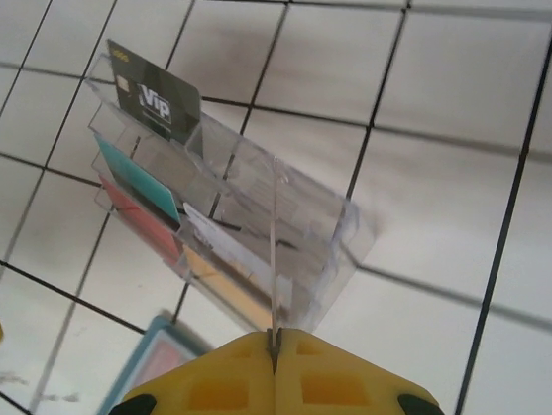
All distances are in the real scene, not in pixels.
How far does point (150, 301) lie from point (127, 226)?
6.6cm

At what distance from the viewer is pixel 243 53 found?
33.9cm

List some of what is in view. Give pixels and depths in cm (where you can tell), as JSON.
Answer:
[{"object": "dark card", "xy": [153, 101], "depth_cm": 23.9}, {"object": "clear tray", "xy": [316, 226]}]

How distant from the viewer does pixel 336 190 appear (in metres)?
0.286

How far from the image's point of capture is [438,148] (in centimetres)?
26.8

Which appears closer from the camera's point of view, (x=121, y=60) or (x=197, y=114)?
(x=197, y=114)

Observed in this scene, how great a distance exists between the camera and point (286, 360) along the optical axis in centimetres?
7.5

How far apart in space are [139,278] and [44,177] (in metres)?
0.160

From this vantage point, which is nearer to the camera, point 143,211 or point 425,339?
point 425,339

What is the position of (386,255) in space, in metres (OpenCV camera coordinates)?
(0.073, 0.032, 0.261)

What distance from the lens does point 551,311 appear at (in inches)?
8.89

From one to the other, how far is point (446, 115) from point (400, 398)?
0.819 feet

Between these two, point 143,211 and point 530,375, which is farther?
point 143,211

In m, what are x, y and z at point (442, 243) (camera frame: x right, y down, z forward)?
(0.107, 0.023, 0.253)

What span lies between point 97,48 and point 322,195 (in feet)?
0.977

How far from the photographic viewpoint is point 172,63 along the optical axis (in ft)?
1.187

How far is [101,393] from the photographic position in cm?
30.1

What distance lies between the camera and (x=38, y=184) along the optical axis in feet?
1.247
